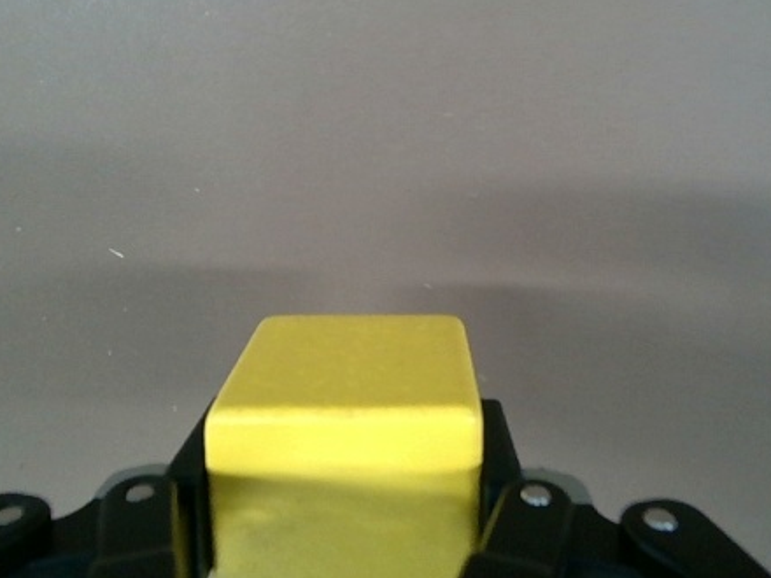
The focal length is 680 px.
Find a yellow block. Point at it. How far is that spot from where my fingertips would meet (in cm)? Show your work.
Where the fingertips would meet: at (360, 436), depth ≈ 16.4 cm
Yellow block: at (344, 422), depth ≈ 13.1 cm
Ahead = object depth - fingertip depth = 13.1 - 16.4 = -3.3 cm
Right of the fingertips ≈ -0.1 cm
Down from the fingertips ≈ -1.5 cm
Straight-line distance = √(ahead² + right² + down²) = √((-3.3)² + (-0.1)² + (-1.5)²) = 3.6 cm
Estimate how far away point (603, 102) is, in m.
0.254
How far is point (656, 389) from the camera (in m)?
0.273
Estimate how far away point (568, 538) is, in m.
0.104
